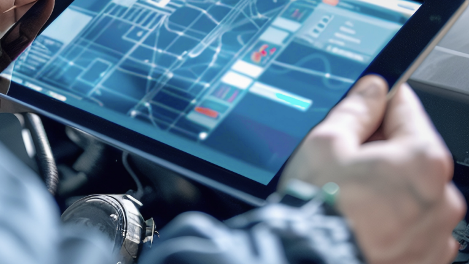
The distance separating the metal engine part near (114, 223) and pixel (209, 32) is roughly 134 millimetres.
The metal engine part near (114, 223) sits 625 millimetres from the camera.
The depth at pixel (85, 215) is 636 millimetres.
The distance from the camera to pixel (300, 77) is 583 millimetres.
From the viewpoint of this photo, pixel (231, 163) is 566 millimetres away.
